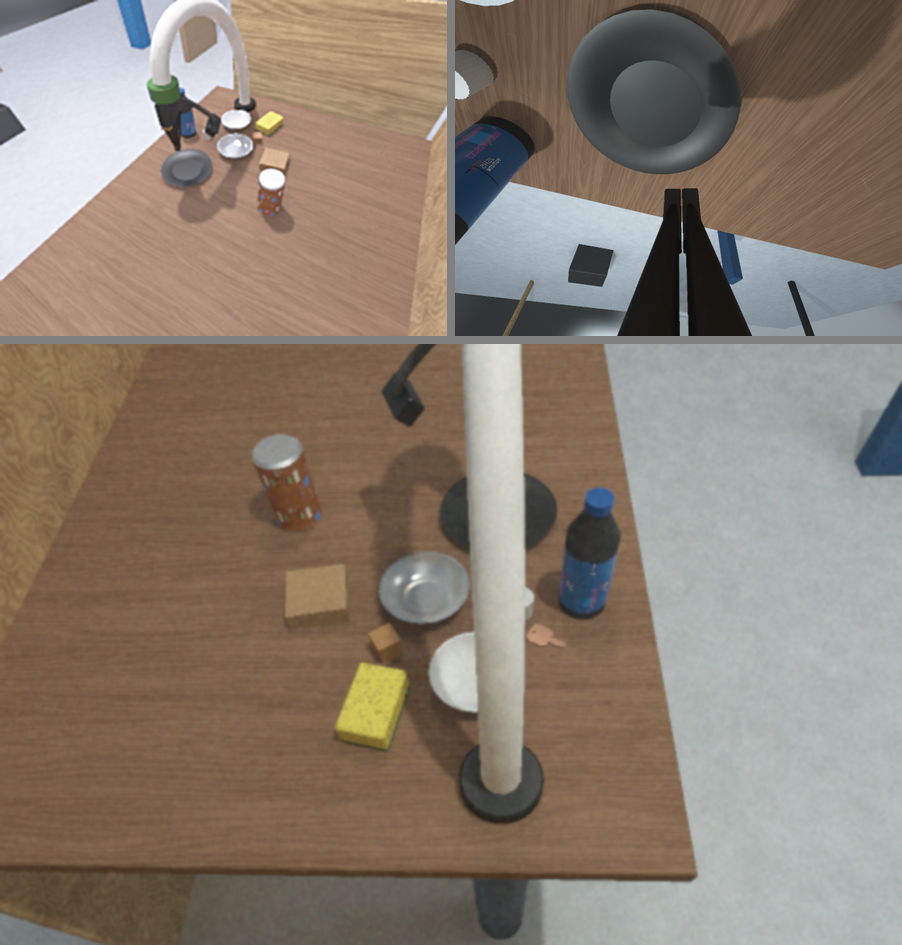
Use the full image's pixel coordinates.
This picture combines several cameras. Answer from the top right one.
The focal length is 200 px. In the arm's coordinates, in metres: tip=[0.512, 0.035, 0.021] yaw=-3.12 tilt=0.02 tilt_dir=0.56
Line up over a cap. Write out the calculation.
Cap: at (470, 74)
Spot straight below the gripper: (682, 111)
Offset right in the image ≈ -0.175 m
Offset up in the image ≈ 0.045 m
Image right, in the arm's axes = (cos(yaw), sin(yaw)) = (cos(-3.12), sin(-3.12)) = (-1.000, -0.022)
Image up, in the arm's axes = (-sin(yaw), cos(yaw)) = (0.022, -1.000)
Move = offset right × image right + offset up × image up = -0.175 × (-1.000, -0.022) + 0.045 × (0.022, -1.000) = (0.176, -0.041) m
Goal = tip + move = (0.512, 0.035) + (0.176, -0.041) = (0.688, -0.006) m
Distance to move = √(0.176² + (-0.041)²) = 0.181 m
Lined up before the move (within 0.02 m)? 0.181 ≥ 0.02, so no
